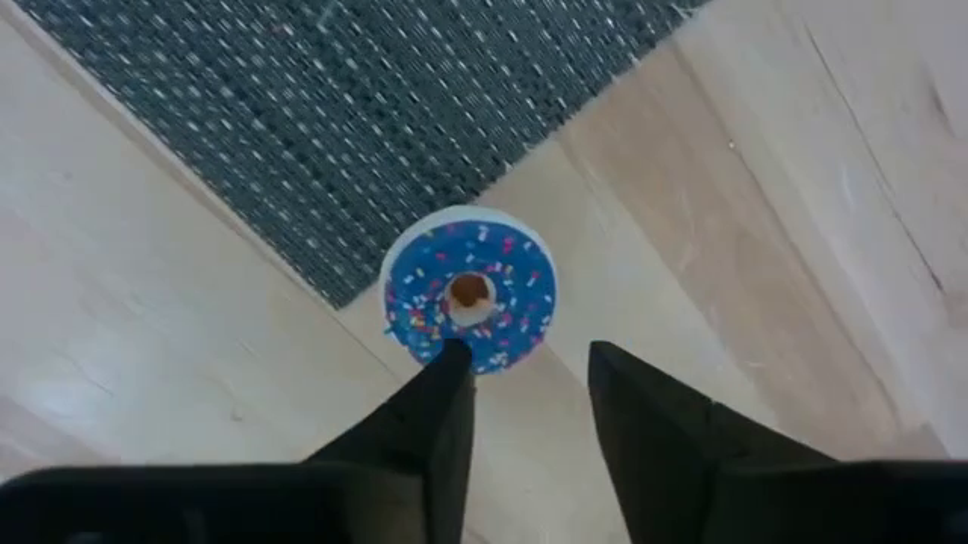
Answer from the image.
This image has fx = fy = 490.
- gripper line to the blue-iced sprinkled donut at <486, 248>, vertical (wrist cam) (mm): up: 20
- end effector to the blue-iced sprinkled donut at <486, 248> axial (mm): 17
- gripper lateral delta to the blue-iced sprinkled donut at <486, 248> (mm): left: 10
